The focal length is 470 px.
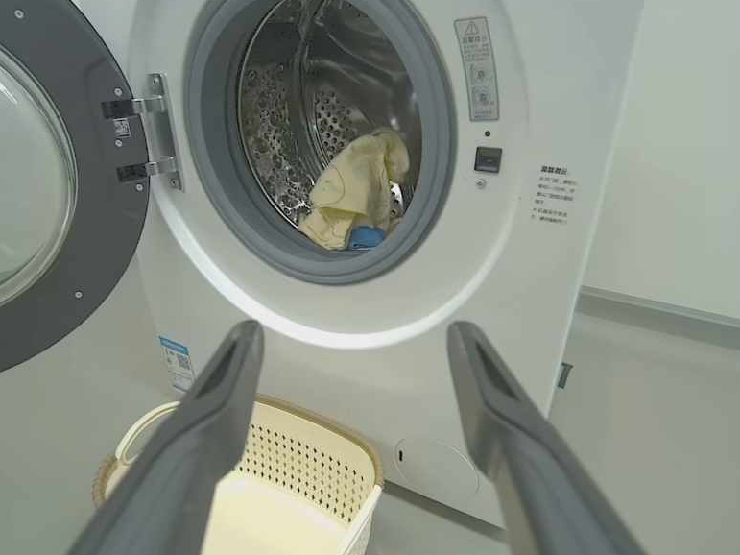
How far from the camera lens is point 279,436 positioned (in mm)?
575

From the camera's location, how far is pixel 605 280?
0.968 meters

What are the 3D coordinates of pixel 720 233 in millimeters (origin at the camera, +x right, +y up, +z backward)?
(612, 75, -856)

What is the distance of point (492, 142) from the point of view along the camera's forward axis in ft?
1.330

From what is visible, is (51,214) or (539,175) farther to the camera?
(51,214)

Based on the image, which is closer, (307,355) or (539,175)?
(539,175)

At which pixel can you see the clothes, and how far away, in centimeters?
(350,198), 59.8 centimeters

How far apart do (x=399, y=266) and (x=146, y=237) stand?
14.27 inches

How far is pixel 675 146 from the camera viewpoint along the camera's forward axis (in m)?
0.845

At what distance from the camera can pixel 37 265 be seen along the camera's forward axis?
46.4cm

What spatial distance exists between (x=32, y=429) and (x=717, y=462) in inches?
40.92

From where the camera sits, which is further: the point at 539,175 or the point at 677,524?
the point at 677,524

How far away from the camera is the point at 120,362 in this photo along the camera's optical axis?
2.788 ft

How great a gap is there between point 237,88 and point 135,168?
0.152 meters

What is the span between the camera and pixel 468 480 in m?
0.531

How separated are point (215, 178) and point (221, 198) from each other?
0.024m

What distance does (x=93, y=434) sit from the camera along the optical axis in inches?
26.56

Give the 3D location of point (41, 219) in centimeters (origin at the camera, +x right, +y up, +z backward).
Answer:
(-33.5, 6.1, -46.0)
